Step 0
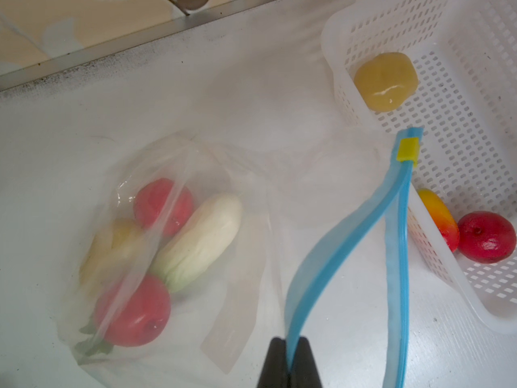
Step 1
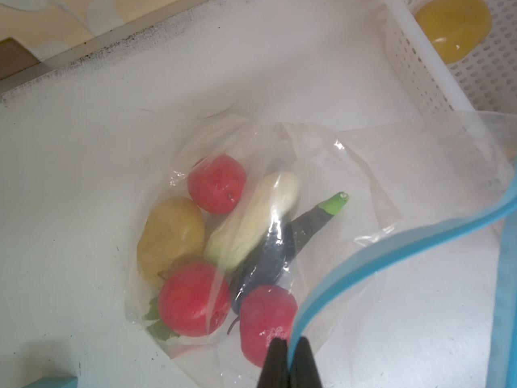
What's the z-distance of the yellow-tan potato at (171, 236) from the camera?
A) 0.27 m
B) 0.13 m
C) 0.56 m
A
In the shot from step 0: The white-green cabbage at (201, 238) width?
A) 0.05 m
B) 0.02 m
A
